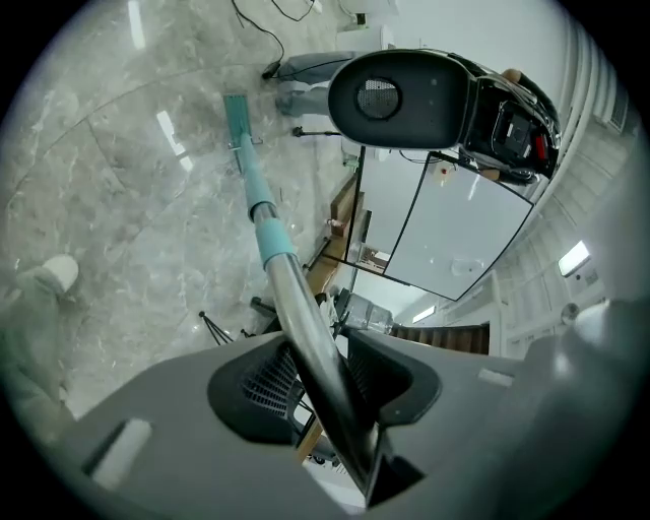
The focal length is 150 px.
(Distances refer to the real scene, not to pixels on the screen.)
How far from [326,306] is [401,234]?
87.9 centimetres

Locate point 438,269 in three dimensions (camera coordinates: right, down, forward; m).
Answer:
(1.100, 0.113, 1.277)

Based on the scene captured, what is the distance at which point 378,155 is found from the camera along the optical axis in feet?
4.671

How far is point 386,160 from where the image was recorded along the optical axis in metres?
2.017

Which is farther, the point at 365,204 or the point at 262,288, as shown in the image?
the point at 365,204

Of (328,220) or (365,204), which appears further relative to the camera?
(365,204)

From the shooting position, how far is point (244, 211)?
74.3 cm

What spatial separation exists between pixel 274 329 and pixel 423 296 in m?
4.520

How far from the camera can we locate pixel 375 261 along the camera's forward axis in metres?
4.096

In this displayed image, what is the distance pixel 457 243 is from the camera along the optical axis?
3.405 ft

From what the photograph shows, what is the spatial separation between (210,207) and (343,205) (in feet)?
5.501

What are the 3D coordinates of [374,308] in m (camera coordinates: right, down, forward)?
(0.913, 0.917, 2.641)

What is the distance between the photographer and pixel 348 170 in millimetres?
2051

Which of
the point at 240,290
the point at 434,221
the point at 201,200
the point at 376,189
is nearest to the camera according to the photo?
the point at 201,200

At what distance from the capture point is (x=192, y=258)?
21.60 inches

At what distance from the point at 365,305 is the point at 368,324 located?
0.351 m

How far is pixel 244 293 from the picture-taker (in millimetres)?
939
